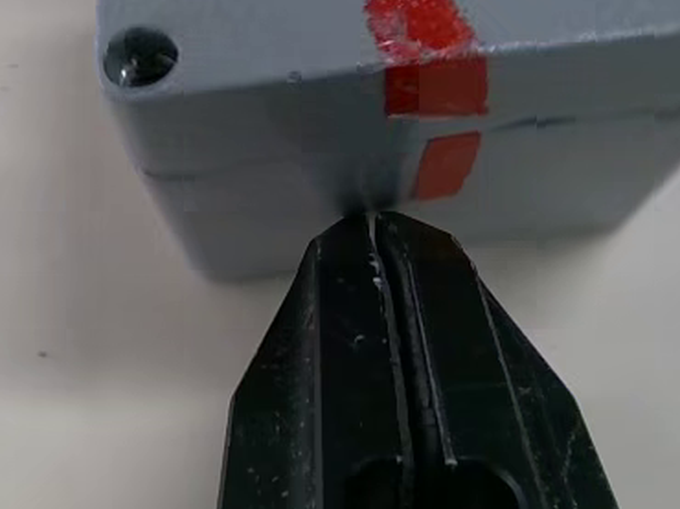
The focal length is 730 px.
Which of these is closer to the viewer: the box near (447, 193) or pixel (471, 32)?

pixel (471, 32)

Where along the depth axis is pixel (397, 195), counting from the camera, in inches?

3.6 in

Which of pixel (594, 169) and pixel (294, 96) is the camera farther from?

pixel (594, 169)

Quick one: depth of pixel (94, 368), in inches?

4.3 in

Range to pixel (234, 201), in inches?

3.6 in

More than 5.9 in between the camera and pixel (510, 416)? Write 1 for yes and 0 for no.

0

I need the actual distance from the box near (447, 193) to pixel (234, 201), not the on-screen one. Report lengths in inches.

1.1 in

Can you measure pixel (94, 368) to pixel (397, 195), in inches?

2.1 in

